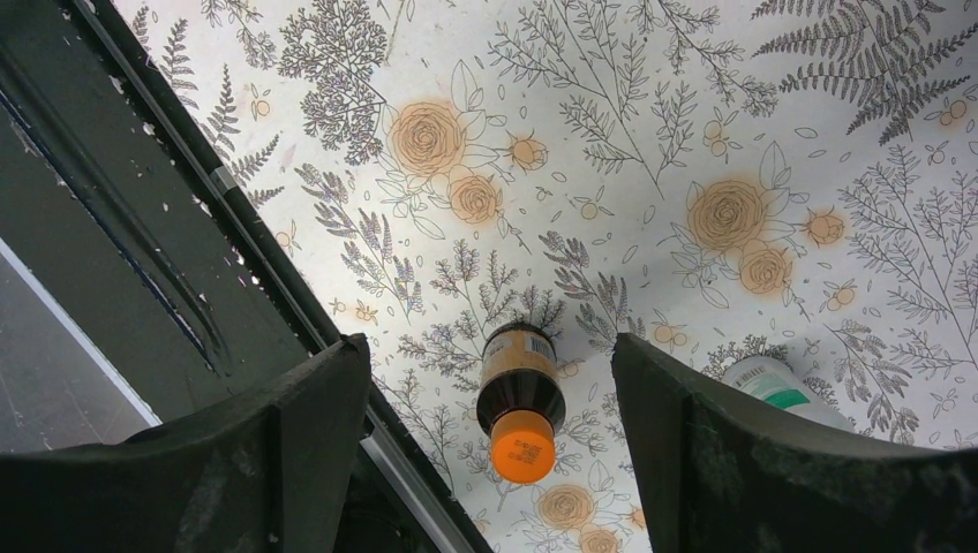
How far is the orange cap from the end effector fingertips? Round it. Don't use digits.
nine centimetres

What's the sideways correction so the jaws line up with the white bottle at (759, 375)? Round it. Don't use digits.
fifteen centimetres right

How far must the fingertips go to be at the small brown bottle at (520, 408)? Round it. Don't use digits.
nine centimetres

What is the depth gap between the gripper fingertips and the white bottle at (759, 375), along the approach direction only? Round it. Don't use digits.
six centimetres

